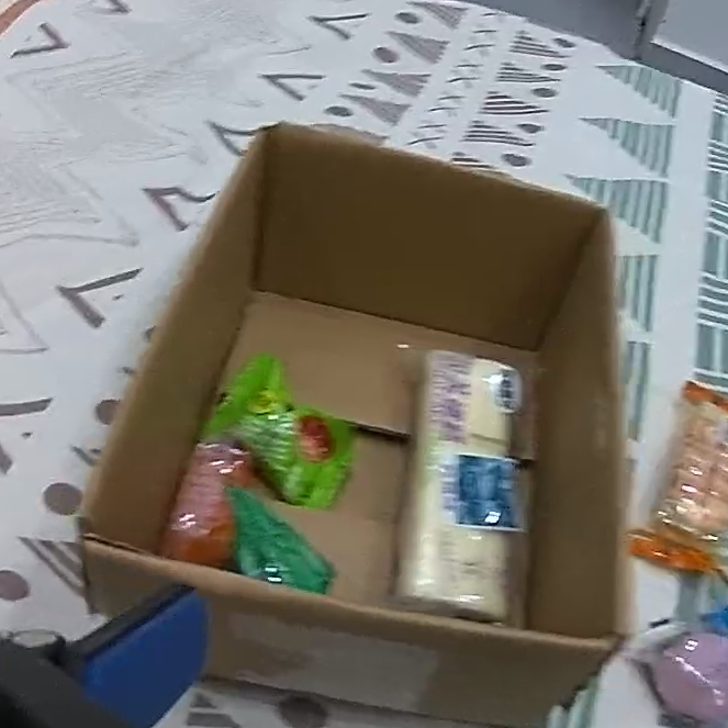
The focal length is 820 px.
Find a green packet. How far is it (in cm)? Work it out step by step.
Pixel: (301, 449)
Opposite edges: (227, 390), (345, 478)
Apparent size = sqrt((345 - 227)^2 + (478 - 390)^2) = 147 px
True size: about 5.9 cm
Depth = focal length * true size / apparent size = 820 * 5.9 / 147 = 32.9 cm
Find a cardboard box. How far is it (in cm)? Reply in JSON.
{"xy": [344, 260], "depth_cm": 37.2}
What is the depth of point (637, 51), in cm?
159.8
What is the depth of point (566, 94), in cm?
58.3
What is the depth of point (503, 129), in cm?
54.3
